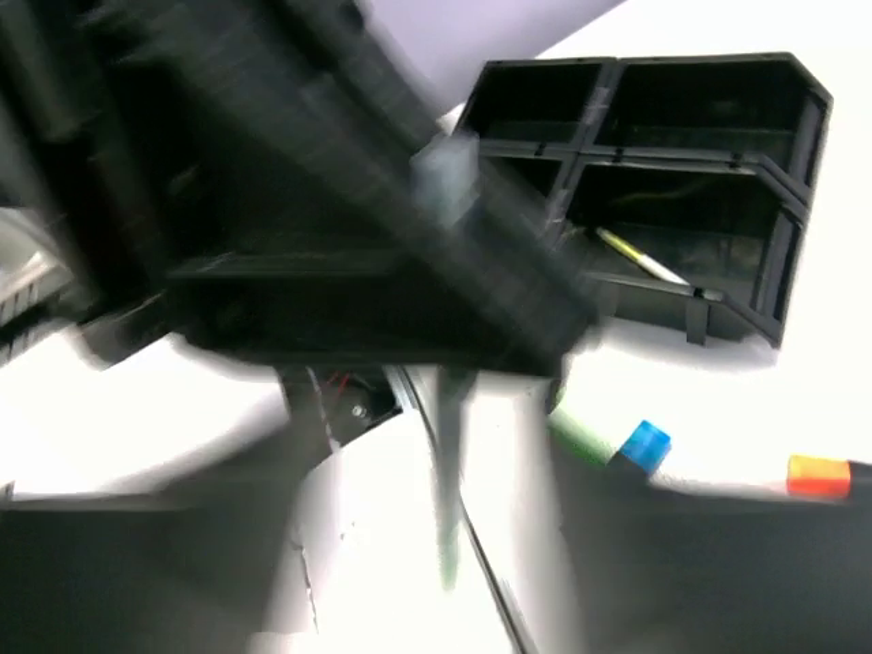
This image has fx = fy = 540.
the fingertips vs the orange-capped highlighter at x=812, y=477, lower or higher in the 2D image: Higher.
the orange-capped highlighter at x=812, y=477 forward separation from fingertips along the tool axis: 6 cm.
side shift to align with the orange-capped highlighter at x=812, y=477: 24 cm right.
